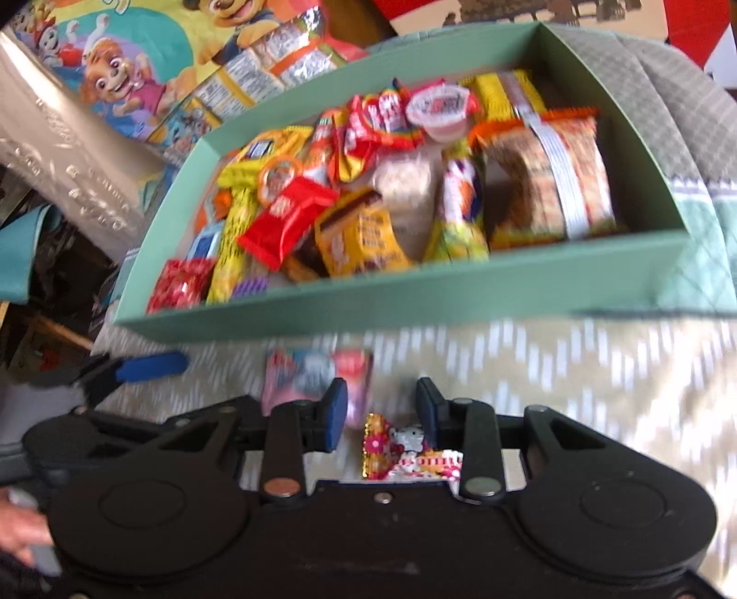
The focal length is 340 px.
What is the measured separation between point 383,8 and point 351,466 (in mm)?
442

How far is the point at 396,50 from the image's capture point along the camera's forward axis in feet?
0.767

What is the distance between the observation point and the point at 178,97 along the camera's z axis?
0.317 meters

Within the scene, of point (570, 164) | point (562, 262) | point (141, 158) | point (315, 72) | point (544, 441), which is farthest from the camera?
point (141, 158)

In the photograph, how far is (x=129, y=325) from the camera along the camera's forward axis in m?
0.229

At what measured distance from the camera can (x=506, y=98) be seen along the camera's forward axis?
201 millimetres

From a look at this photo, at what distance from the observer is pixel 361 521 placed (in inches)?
1.90

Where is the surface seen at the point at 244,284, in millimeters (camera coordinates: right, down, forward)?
(-97, -14, 232)

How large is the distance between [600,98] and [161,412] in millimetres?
393

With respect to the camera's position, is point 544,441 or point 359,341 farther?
point 359,341

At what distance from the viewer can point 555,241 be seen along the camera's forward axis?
0.139 metres

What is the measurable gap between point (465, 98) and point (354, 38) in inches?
9.63

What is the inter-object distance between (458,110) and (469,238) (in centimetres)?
10.9

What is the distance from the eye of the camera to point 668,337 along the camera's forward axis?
0.124 meters

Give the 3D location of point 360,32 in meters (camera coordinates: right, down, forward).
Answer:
(-0.024, -0.337, 0.326)

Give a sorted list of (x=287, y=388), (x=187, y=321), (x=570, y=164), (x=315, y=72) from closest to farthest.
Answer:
(x=570, y=164) < (x=287, y=388) < (x=187, y=321) < (x=315, y=72)

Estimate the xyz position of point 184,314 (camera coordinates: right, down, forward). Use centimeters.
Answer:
(-12.3, 0.6, 19.0)

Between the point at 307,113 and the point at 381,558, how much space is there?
1.150ft

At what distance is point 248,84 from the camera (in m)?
0.322

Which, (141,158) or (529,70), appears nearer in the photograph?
(529,70)

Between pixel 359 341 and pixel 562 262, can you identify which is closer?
pixel 562 262

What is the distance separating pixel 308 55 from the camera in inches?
12.44

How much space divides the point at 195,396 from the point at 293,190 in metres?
0.174
